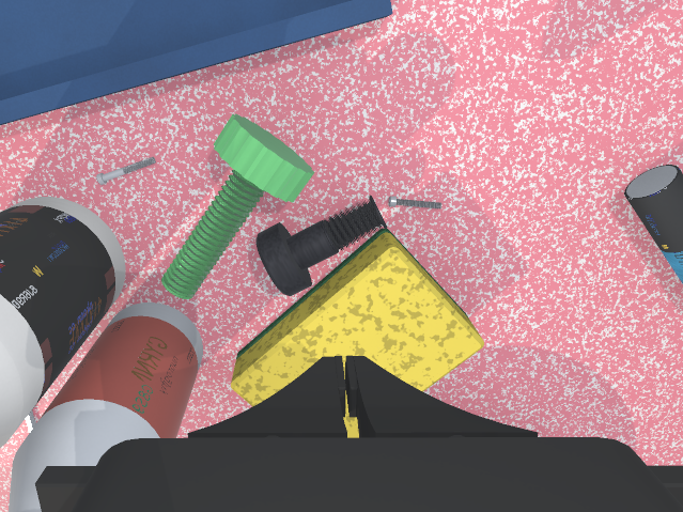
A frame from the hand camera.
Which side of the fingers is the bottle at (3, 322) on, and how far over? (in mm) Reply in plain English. The lateral offset of the bottle at (3, 322) from the gripper fingertips is 98 mm to the left.
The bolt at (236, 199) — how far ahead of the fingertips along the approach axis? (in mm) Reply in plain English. Ignoring sideways offset, the bolt at (236, 199) is ahead of the fingertips along the gripper's axis by 68 mm.
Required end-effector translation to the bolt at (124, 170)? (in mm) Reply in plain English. The three-part move needed to put the fingertips on the bolt at (124, 170) is 88 mm to the left, 44 mm up and 89 mm forward.
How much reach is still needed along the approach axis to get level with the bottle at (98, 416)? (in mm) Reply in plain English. Along the tool axis, the bottle at (98, 416) sits beyond the tool tip by 7 mm.
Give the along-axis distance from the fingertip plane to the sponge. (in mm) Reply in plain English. Depth-wise, along the approach, the sponge lies in front of the fingers by 66 mm.
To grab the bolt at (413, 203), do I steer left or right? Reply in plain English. Relative to my fingers, the bolt at (413, 203) is on my right.
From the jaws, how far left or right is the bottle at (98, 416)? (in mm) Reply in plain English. The lateral shift required before the jaws line up with the bottle at (98, 416) is 78 mm to the left.
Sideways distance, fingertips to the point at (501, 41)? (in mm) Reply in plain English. The sideways correction needed to align the end effector with the point at (501, 41) is 65 mm to the right.
